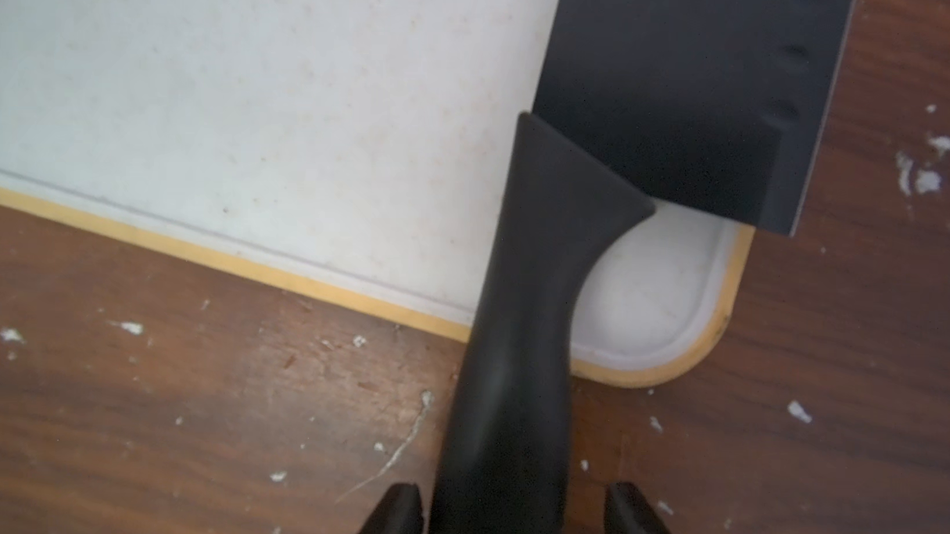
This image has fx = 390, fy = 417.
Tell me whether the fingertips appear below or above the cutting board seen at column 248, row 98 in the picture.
Below.
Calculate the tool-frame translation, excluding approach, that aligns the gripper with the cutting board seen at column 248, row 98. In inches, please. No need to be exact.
Left by 3in, then up by 3in.
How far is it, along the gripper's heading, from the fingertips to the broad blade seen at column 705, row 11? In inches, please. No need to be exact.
About 2in.
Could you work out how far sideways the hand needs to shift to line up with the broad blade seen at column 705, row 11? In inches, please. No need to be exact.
Right by 2in.
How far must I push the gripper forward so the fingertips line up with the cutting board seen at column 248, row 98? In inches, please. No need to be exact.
About 2in.
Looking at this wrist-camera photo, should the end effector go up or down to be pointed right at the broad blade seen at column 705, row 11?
Up.
